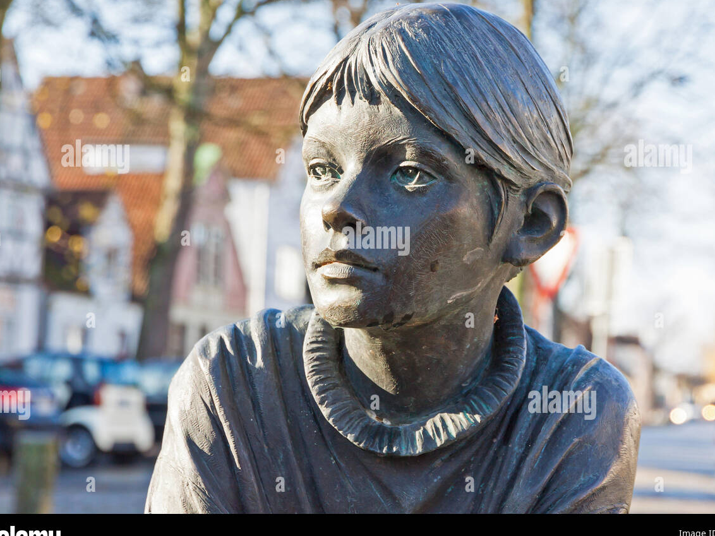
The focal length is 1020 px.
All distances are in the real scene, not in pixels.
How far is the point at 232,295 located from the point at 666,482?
85.3 feet

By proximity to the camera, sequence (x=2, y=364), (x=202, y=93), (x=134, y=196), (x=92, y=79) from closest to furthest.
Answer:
(x=92, y=79) → (x=202, y=93) → (x=2, y=364) → (x=134, y=196)

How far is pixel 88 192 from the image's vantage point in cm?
3407

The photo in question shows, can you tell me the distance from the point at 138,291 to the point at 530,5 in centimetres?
2719

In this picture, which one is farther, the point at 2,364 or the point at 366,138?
the point at 2,364

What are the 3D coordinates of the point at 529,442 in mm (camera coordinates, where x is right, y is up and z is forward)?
(367, -371, 2177)

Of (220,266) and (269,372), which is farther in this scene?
(220,266)

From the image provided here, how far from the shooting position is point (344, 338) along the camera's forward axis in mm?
2347

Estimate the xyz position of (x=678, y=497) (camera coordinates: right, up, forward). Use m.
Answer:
(4.77, -3.42, 15.15)

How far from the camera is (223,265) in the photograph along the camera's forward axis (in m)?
40.6

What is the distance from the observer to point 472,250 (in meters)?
2.12

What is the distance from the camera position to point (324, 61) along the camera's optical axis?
2226 millimetres

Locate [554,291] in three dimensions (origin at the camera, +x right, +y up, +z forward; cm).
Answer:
(172, -20, 895)

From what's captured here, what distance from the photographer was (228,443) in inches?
85.9

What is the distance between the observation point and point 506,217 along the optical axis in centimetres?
217

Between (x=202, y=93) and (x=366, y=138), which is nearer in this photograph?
(x=366, y=138)

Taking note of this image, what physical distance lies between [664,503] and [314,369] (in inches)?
509

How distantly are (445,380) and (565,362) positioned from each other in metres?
0.30

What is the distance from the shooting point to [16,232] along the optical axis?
1120 inches

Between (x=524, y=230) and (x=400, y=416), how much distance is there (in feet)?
1.60

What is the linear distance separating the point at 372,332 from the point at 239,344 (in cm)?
32

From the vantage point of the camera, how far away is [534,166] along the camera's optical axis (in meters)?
2.17

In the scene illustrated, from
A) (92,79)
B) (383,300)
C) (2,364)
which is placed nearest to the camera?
(383,300)
